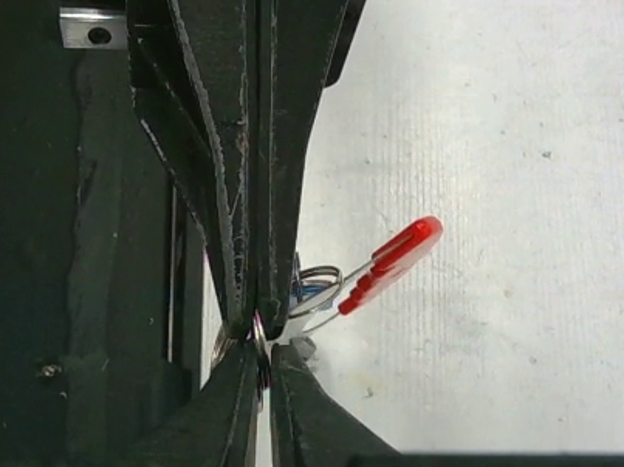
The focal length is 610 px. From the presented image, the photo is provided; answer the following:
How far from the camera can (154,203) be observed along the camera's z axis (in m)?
0.410

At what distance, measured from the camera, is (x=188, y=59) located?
0.117 meters

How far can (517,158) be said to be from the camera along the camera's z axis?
15.91 inches

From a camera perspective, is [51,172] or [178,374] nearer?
[178,374]

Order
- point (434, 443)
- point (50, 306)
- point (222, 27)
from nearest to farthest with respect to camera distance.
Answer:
point (222, 27)
point (434, 443)
point (50, 306)

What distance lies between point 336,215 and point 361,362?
0.096 metres

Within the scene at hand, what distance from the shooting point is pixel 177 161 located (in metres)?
0.156

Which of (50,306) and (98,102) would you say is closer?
(50,306)

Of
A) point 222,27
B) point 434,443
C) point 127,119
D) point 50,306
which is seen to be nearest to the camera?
point 222,27

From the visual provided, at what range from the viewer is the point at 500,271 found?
389 mm

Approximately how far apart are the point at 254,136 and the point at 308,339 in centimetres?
27.0

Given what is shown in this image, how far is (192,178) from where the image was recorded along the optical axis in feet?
0.504

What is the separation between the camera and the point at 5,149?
16.62 inches

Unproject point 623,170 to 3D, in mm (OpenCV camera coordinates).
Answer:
(196, -39, 399)

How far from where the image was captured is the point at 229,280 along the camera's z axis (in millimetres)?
129

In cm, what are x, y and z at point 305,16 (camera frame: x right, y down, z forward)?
(-0.1, -4.2, 12.1)

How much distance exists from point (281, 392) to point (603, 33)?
0.401 meters

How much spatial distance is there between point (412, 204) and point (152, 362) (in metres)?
0.197

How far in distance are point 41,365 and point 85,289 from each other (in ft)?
0.191

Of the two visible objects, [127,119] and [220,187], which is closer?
[220,187]

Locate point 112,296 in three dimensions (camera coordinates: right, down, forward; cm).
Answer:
(-13.3, 4.2, 39.7)

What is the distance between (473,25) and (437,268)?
16.7 centimetres

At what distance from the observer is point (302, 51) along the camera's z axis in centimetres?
12.2
